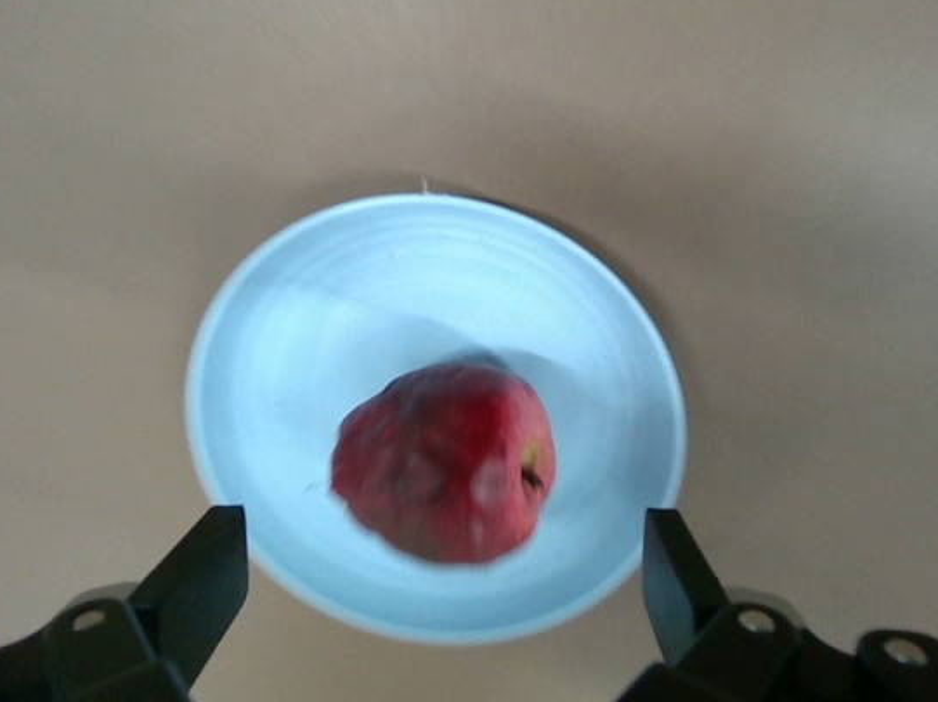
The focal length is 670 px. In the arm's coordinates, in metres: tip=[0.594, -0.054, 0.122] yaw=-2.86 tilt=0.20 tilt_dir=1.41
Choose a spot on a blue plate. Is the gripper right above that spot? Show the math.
Blue plate: pixel (429, 304)
Where the gripper would land: (470, 438)
Offset right in the picture ≈ -0.022 m
Offset up in the picture ≈ 0.027 m
Picture right, in the arm's axes = (cos(yaw), sin(yaw)) = (cos(-2.86), sin(-2.86)) = (-0.961, -0.278)
Picture up, in the arm's axes = (-sin(yaw), cos(yaw)) = (0.278, -0.961)
Move = offset right * picture right + offset up * picture up = -0.022 * (-0.961, -0.278) + 0.027 * (0.278, -0.961) = (0.029, -0.020) m
Target = tip + move = (0.594, -0.054) + (0.029, -0.020) = (0.623, -0.074) m
Distance to move = sqrt(0.029^2 + (-0.020)^2) = 0.035 m
Lined up (within 0.02 m)? 0.035 >= 0.02, so no
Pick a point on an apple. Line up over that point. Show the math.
Apple: pixel (442, 461)
Where the gripper would land: (470, 438)
Offset right in the picture ≈ -0.008 m
Offset up in the picture ≈ -0.006 m
Picture right, in the arm's axes = (cos(yaw), sin(yaw)) = (cos(-2.86), sin(-2.86)) = (-0.961, -0.278)
Picture up, in the arm's axes = (-sin(yaw), cos(yaw)) = (0.278, -0.961)
Move = offset right * picture right + offset up * picture up = -0.008 * (-0.961, -0.278) + (-0.006) * (0.278, -0.961) = (0.006, 0.008) m
Target = tip + move = (0.594, -0.054) + (0.006, 0.008) = (0.600, -0.046) m
Distance to move = sqrt(0.006^2 + 0.008^2) = 0.010 m
Lined up to begin with (within 0.02 m)? 0.010 < 0.02, so yes
